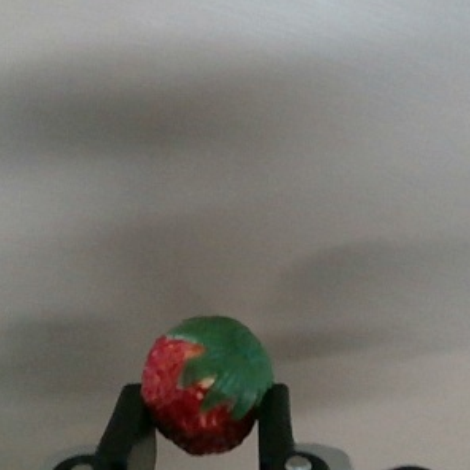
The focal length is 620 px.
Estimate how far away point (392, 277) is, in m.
0.196
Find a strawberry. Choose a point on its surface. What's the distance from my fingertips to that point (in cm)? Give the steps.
Where the fingertips would meet: at (204, 416), depth ≈ 16.4 cm
Strawberry: at (207, 373), depth ≈ 14.1 cm
Forward = object depth - fingertip depth = 14.1 - 16.4 = -2.3 cm
Right of the fingertips ≈ 0.2 cm
Down from the fingertips ≈ -1.8 cm
Total distance = √(forward² + right² + down²) = √((-2.3)² + 0.2² + (-1.8)²) = 2.9 cm
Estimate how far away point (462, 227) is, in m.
0.192
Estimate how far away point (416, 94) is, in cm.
18.2
